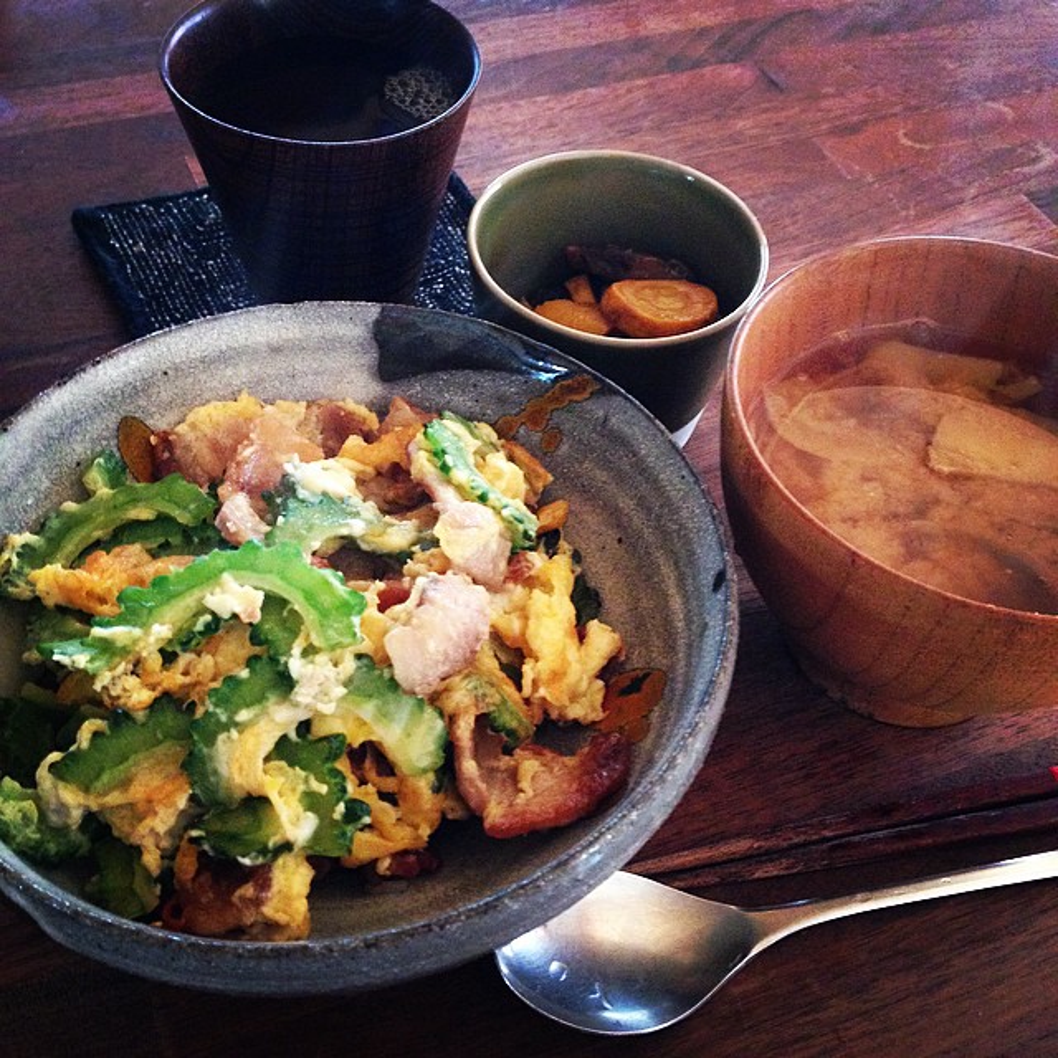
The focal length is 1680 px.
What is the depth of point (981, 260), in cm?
41.6
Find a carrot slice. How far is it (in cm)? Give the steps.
Pixel: (658, 306)
Edges: (600, 306), (718, 306)
Size in pixels = 718 − 600 = 118 px
Actual size ≈ 3.1 cm
Distance = focal length × actual size / size in pixels = 1680 × 3.1 / 118 = 44.1 cm
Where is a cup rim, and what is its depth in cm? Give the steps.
Pixel: (602, 338)
Edges: (467, 225), (764, 275)
Size in pixels = √((764 − 467)² + (275 − 225)²) = 301 px
Actual size ≈ 7.9 cm
Distance = focal length × actual size / size in pixels = 1680 × 7.9 / 301 = 44.1 cm
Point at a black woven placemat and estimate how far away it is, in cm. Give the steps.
Pixel: (207, 266)
Edges: (91, 257), (468, 260)
Size in pixels = √((468 − 91)² + (260 − 257)²) = 377 px
Actual size ≈ 11.3 cm
Distance = focal length × actual size / size in pixels = 1680 × 11.3 / 377 = 50.4 cm
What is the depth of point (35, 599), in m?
0.380
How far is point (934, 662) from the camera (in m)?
0.365
